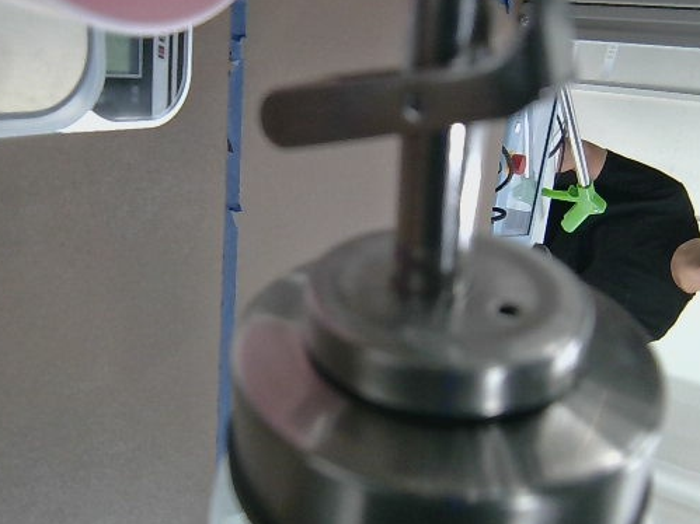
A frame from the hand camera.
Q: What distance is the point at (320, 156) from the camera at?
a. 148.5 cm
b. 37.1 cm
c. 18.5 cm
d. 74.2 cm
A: b
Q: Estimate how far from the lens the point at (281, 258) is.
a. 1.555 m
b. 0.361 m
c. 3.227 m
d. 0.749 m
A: b
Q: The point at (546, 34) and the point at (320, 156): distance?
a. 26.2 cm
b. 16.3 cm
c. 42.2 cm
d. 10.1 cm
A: a
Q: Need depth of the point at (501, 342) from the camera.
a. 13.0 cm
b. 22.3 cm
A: a
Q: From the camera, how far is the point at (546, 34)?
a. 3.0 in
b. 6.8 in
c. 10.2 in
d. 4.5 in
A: d
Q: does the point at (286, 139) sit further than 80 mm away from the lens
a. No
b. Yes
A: b
